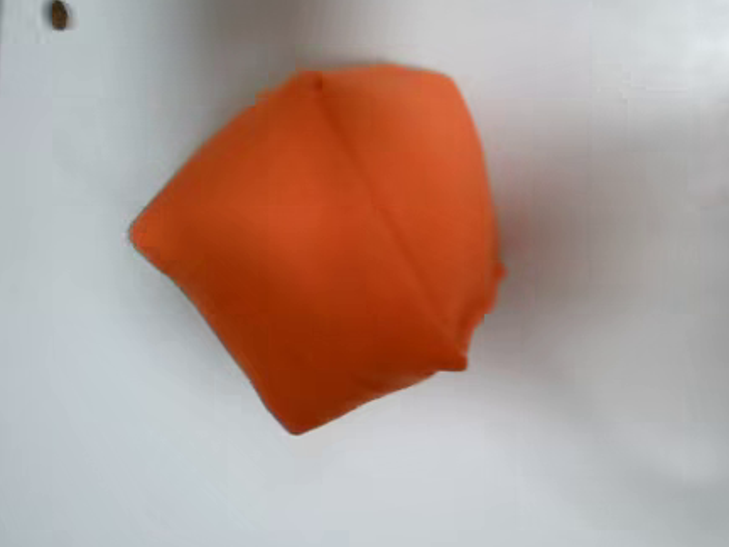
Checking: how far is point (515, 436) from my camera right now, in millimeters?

That's 191 mm.

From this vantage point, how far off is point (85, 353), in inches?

About 9.1 in.

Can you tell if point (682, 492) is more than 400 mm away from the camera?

nope

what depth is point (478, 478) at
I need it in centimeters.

The depth is 20.1 cm.

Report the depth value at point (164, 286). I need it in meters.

0.209 m, roughly.

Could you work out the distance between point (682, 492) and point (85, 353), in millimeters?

About 214 mm apart.

